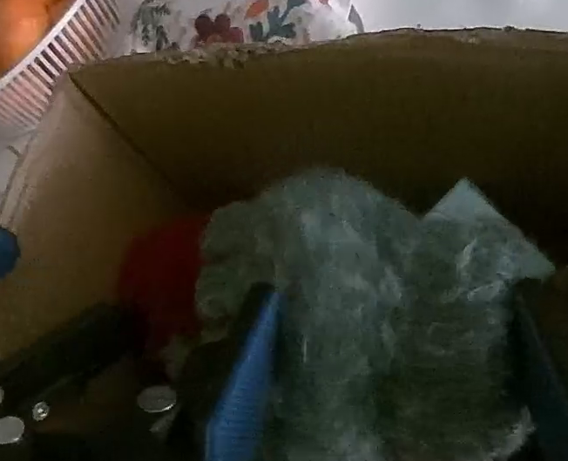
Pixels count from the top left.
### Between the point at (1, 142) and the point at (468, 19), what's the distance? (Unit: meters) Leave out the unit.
0.465

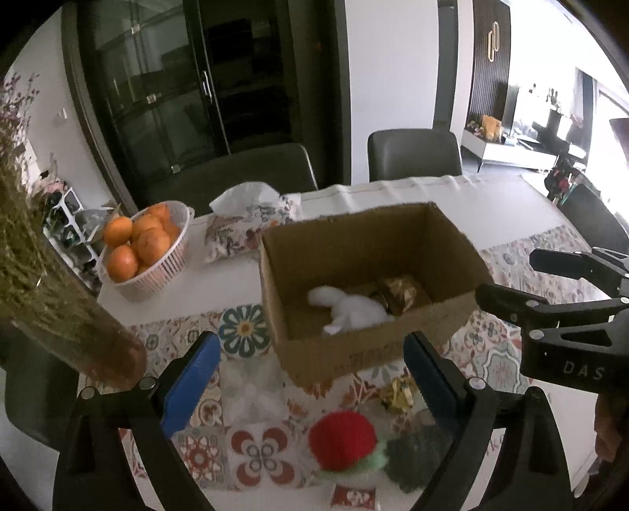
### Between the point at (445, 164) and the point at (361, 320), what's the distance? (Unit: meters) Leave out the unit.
0.675

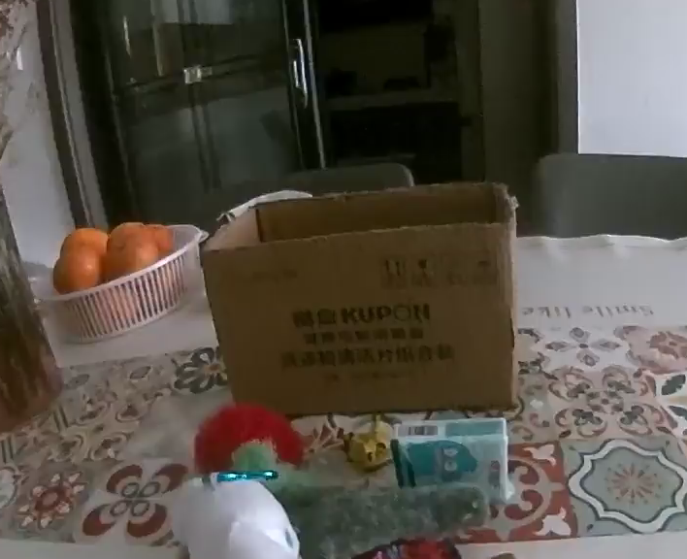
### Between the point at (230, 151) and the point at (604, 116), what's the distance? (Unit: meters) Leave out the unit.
1.108

